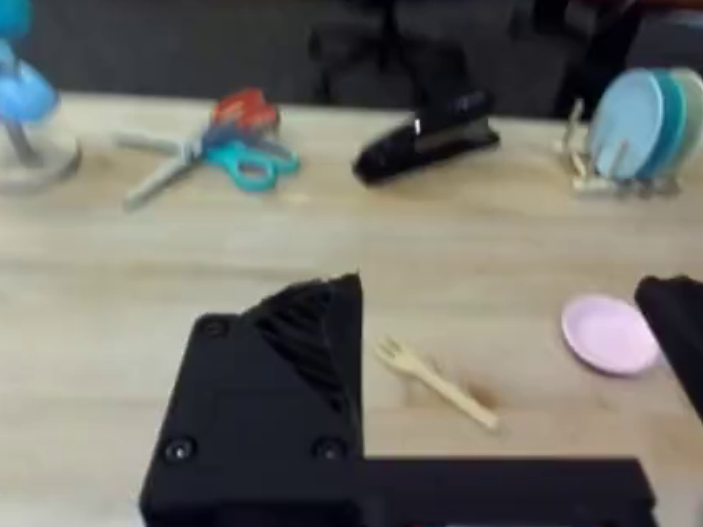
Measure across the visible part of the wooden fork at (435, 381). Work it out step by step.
True size ≈ 11.2 cm
Opposite edges: (376, 343), (499, 421)
Size in the image = √((499 - 376)² + (421 - 343)²) = 146 px
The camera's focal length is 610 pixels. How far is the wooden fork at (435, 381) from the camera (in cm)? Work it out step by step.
Depth = focal length × true size / size in the image = 610 × 11.2 / 146 = 46.8 cm
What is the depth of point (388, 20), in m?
2.45
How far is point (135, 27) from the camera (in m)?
2.65
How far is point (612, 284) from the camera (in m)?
0.57
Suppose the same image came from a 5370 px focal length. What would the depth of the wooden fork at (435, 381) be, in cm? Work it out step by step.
Depth = focal length × true size / size in the image = 5370 × 11.2 / 146 = 411.9 cm
